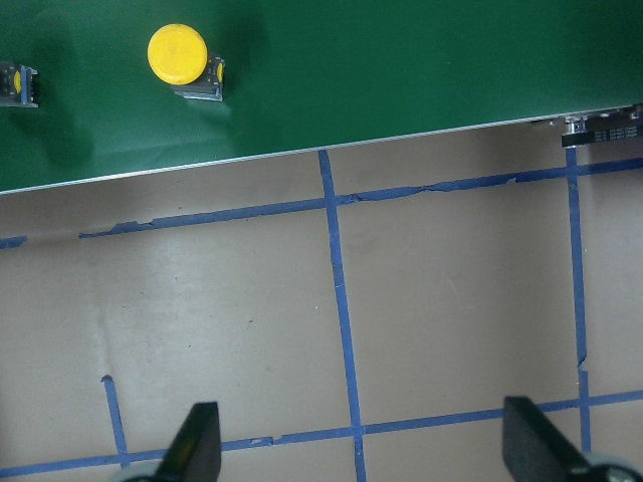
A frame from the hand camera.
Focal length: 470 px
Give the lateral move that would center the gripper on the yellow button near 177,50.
0.112 metres to the left.
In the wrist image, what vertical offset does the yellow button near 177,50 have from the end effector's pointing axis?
Estimate: 0.169 metres up.
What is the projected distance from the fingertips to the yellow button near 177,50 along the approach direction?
Something like 0.177 metres.
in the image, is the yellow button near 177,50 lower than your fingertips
No.
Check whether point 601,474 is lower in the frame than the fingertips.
Yes.
